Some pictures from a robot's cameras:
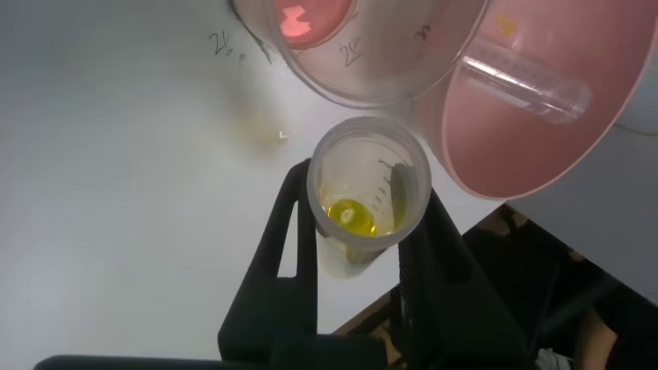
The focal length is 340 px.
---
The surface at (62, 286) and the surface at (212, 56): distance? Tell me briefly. 18.5 cm
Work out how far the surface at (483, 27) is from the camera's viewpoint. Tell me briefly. About 22.7 cm.
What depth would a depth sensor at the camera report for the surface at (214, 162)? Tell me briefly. The depth is 21.7 cm.
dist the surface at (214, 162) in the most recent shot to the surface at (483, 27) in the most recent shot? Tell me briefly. Roughly 20.4 cm.
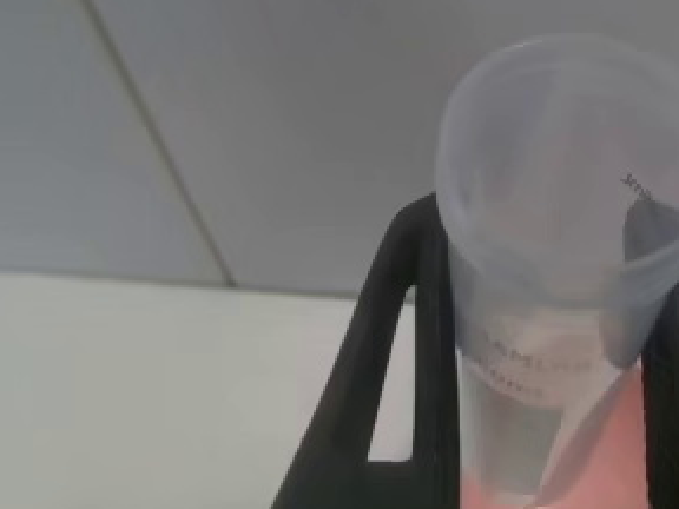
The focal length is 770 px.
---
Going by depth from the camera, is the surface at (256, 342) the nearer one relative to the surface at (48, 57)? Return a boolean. false
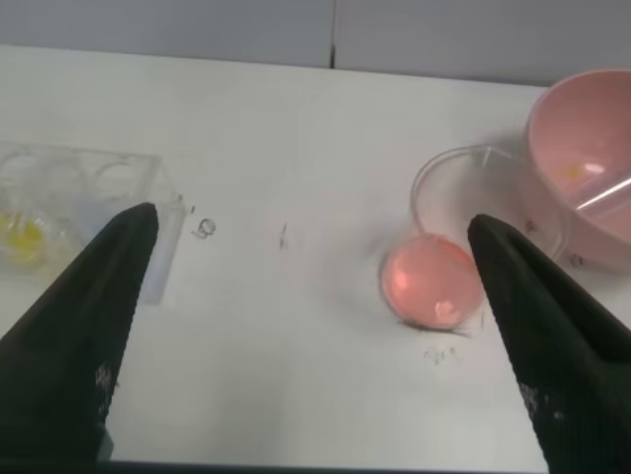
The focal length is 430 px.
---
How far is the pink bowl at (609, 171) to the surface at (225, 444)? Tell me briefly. Somewhere around 35.3 cm.
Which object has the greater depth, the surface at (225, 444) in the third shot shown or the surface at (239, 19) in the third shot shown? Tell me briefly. It's the surface at (239, 19) in the third shot shown.
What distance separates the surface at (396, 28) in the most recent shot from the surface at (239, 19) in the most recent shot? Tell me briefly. I get 13.9 cm.
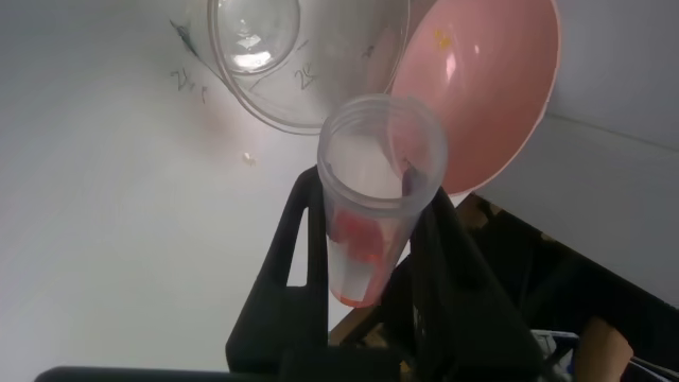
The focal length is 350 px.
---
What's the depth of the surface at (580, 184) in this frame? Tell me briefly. Its depth is about 48.2 cm.
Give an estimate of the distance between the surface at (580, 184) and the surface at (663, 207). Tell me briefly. They're about 10.2 cm apart.
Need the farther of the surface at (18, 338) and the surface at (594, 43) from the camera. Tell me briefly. The surface at (594, 43) sits farther back.
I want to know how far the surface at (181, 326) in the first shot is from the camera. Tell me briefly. Approximately 28.0 cm.
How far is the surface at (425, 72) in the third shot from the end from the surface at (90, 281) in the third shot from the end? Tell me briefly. That's roughly 28.8 cm.
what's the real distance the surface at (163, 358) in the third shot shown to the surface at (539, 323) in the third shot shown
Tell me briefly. I'd say 25.7 cm.
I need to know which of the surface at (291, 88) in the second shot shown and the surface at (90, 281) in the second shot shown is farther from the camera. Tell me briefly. The surface at (90, 281) in the second shot shown lies farther out.
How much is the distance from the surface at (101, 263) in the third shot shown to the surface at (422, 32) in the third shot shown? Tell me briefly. Around 37.2 cm.
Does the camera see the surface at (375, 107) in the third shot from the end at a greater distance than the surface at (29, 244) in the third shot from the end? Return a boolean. false
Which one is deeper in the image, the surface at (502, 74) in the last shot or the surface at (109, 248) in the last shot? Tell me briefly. Farther: the surface at (502, 74) in the last shot
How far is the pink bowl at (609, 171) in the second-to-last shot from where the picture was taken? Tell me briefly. It's about 35.6 cm away.
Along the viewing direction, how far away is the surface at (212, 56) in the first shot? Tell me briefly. About 18.5 cm from the camera.
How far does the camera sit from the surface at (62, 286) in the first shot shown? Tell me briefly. Its depth is about 22.3 cm.
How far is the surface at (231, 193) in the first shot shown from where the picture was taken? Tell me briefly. I'd estimate 23.3 cm.
